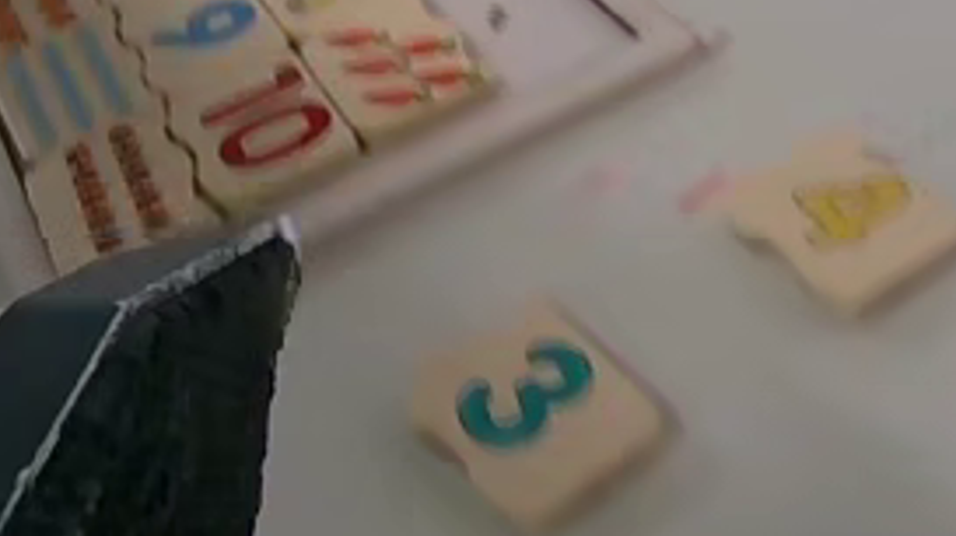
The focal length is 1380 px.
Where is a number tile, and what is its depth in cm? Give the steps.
Pixel: (534, 408)
Edge pixels: (469, 479), (600, 348)
Size in pixels = √((600 − 469)² + (479 − 348)²) = 185 px
Real size ≈ 2.8 cm
Distance = focal length × real size ÷ size in pixels = 1380 × 2.8 ÷ 185 = 20.9 cm
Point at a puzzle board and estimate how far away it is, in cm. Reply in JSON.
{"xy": [96, 127], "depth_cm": 26.1}
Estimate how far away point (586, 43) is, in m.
0.270
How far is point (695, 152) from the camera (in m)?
0.246
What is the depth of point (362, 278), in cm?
23.3
